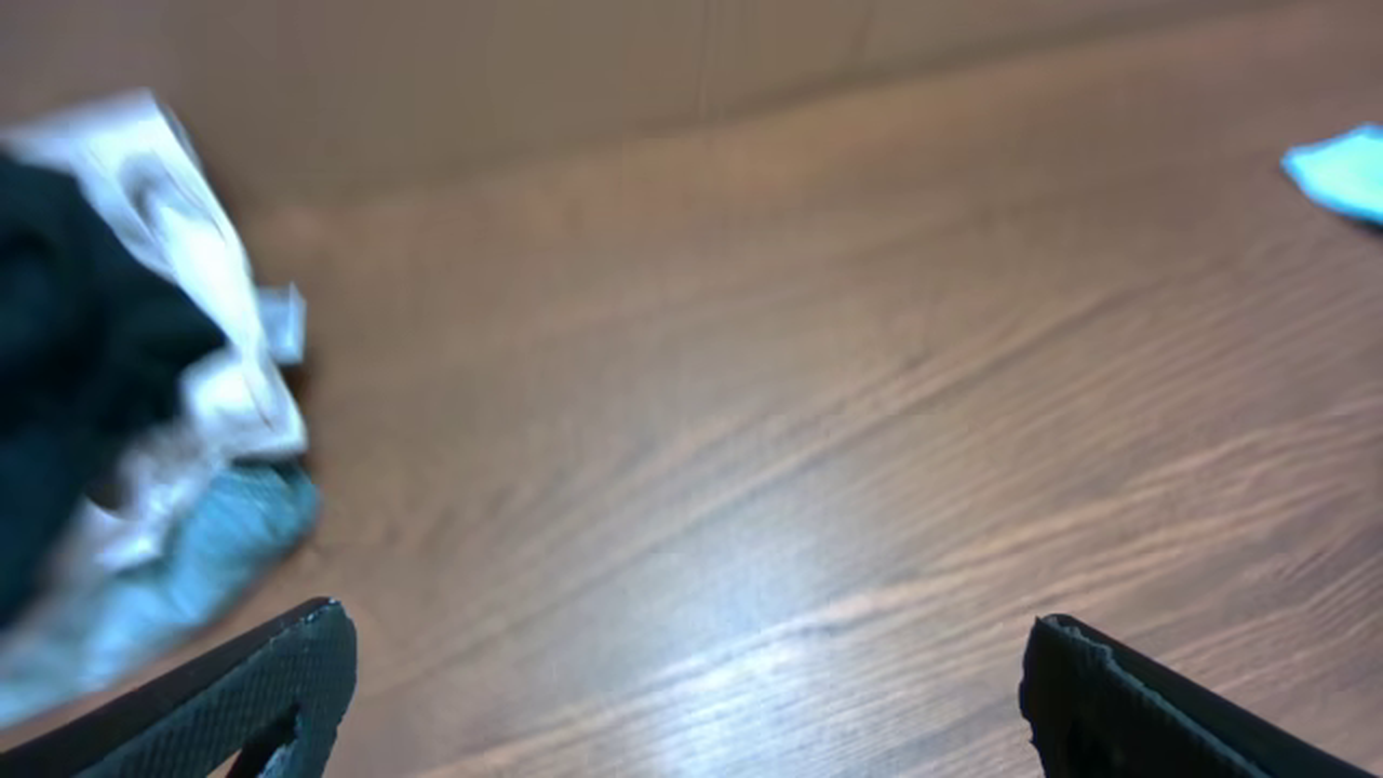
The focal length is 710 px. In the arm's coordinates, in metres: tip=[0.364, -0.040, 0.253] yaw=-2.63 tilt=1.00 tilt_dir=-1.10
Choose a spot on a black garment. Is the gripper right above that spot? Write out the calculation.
Black garment: pixel (109, 331)
Spot straight below the gripper: (650, 758)
Offset right in the picture ~ -0.230 m
Offset up in the picture ~ 0.146 m
Picture right, in the arm's axes = (cos(yaw), sin(yaw)) = (cos(-2.63), sin(-2.63)) = (-0.872, -0.490)
Picture up, in the arm's axes = (-sin(yaw), cos(yaw)) = (0.490, -0.872)
Move = offset right * picture right + offset up * picture up = -0.230 * (-0.872, -0.490) + 0.146 * (0.490, -0.872) = (0.272, -0.015) m
New position = tip + move = (0.364, -0.040) + (0.272, -0.015) = (0.636, -0.055) m
Length of the move = sqrt(0.272**2 + (-0.015)**2) = 0.272 m
Lined up (within 0.02 m)? 0.272 >= 0.02, so no
